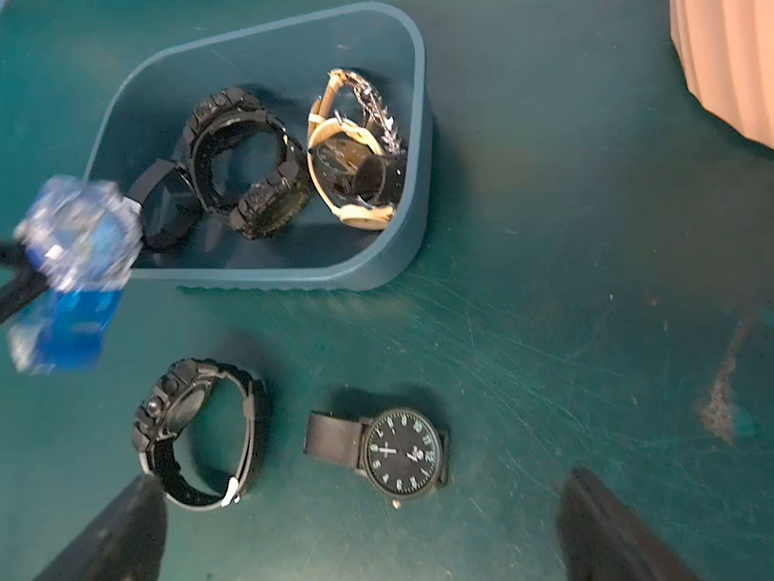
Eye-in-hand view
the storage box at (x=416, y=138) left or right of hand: right
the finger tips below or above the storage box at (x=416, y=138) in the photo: below
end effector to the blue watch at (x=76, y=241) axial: 112 millimetres
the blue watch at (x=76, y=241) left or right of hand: left
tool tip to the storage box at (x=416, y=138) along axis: 180 millimetres
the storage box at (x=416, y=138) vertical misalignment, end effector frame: 20 millimetres up
